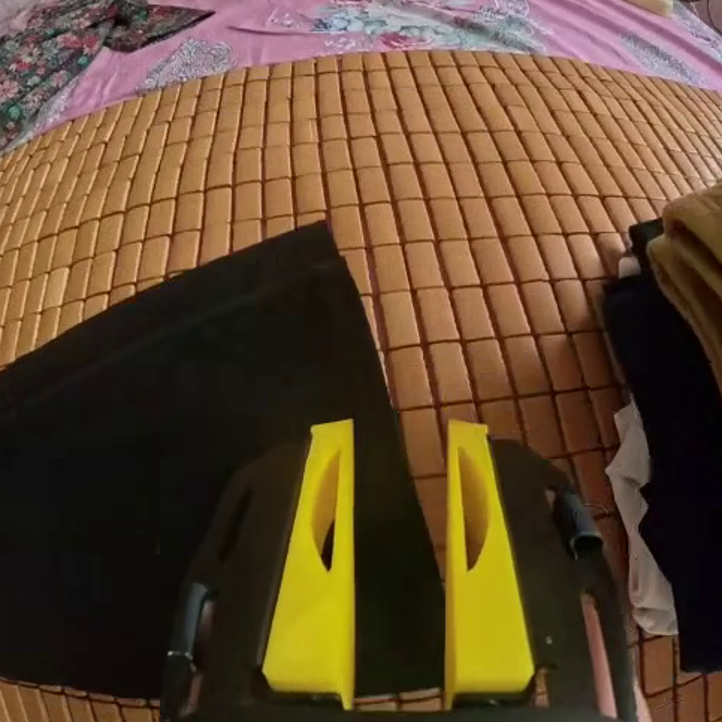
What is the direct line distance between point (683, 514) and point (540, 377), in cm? 10.9 cm
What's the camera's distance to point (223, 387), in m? 0.230 m
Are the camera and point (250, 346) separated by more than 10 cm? yes
